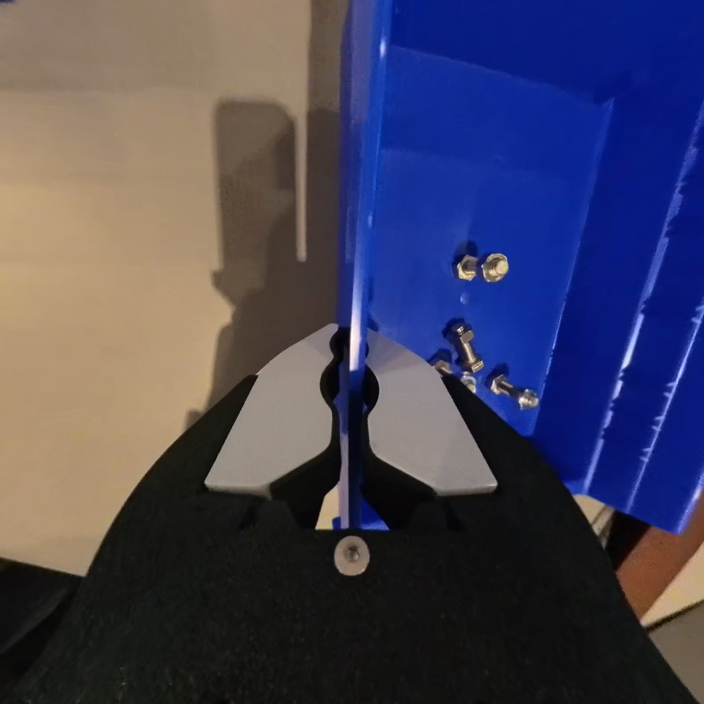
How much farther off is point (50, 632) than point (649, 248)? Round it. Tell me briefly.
About 5 inches.
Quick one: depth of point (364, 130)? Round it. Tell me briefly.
Depth: 3 inches.
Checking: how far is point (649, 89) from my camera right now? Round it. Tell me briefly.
6 inches or so.
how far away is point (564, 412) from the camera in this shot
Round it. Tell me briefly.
Roughly 8 inches from the viewpoint.
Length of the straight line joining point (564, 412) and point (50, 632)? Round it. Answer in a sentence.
I get 21 inches.
